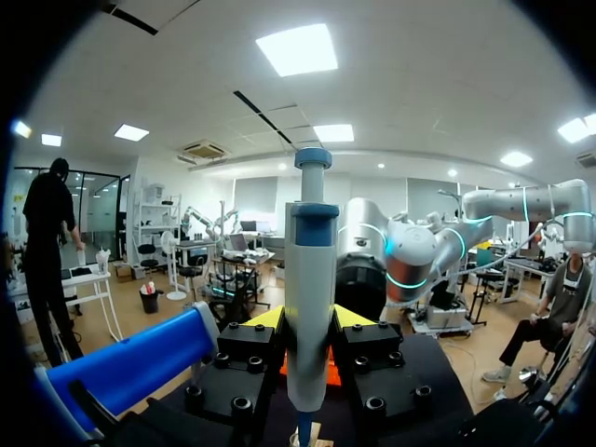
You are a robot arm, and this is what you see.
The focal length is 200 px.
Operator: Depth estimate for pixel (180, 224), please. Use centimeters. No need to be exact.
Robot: The depth is 408 cm.
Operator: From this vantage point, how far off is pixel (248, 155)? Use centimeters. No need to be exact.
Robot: Close to 405 cm.
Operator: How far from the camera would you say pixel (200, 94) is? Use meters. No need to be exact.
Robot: I'd estimate 1.64 m.
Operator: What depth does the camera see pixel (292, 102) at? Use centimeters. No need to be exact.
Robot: 205 cm from the camera.
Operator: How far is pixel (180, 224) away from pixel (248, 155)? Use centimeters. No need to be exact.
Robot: My estimate is 234 cm.
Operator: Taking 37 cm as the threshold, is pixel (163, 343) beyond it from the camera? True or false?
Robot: false
